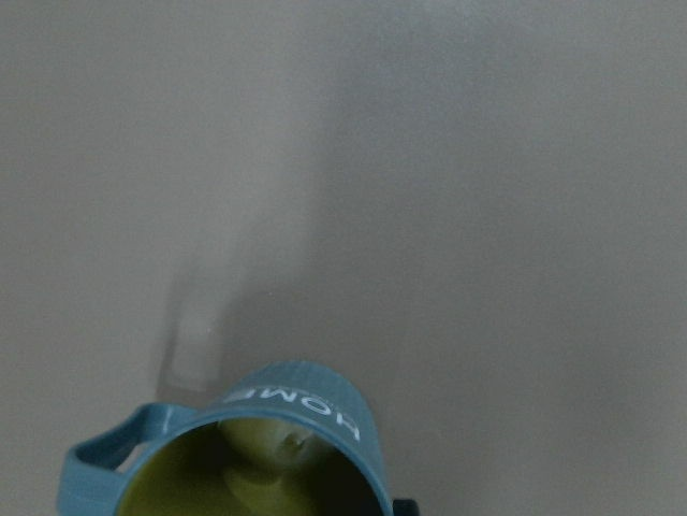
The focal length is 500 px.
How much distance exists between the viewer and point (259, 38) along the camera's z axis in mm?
237

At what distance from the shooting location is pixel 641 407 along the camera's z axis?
23.3 centimetres

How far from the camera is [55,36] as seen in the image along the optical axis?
237 mm

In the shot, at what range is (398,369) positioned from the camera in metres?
0.23

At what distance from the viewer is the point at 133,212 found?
23.5 cm

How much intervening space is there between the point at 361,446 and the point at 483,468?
96 millimetres

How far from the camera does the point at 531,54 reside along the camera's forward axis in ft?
0.78

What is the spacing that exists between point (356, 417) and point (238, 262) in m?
0.09

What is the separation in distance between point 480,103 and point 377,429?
0.16m

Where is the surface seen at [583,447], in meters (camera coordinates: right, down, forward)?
(0.112, 0.090, 0.233)

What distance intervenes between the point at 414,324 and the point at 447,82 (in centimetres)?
11.6

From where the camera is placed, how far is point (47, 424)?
0.767 feet

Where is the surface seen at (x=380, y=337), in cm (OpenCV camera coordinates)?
(1.7, 3.8, 23.4)

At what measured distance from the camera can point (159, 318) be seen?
0.23 meters

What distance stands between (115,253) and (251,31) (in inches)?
4.87

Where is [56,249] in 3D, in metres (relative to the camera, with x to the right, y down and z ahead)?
(-0.137, -0.003, 0.235)

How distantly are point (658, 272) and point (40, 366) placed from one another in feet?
0.97

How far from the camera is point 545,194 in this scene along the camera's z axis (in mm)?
235
